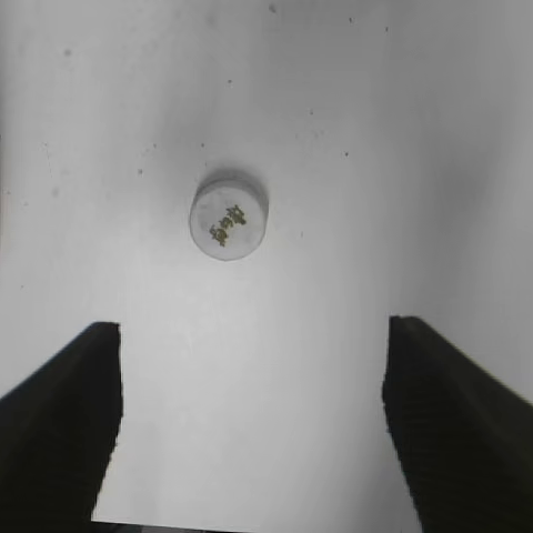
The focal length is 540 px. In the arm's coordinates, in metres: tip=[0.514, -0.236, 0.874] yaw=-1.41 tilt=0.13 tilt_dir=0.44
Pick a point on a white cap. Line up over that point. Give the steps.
White cap: at (229, 211)
Spot straight below the gripper: (261, 246)
Gap right in the picture ≈ -0.012 m
Gap up in the picture ≈ 0.013 m
Picture right, in the arm's axes = (cos(yaw), sin(yaw)) = (cos(-1.41), sin(-1.41)) = (0.160, -0.987)
Picture up, in the arm's axes = (-sin(yaw), cos(yaw)) = (0.987, 0.160)
Move = gap right × picture right + gap up × picture up = -0.012 × (0.160, -0.987) + 0.013 × (0.987, 0.160) = (0.011, 0.014) m
Goal = tip + move = (0.514, -0.236) + (0.011, 0.014) = (0.525, -0.222) m
Distance to move = √(0.011² + 0.014²) = 0.018 m
Lined up before moving (within 0.02 m)? 0.018 < 0.02, so yes
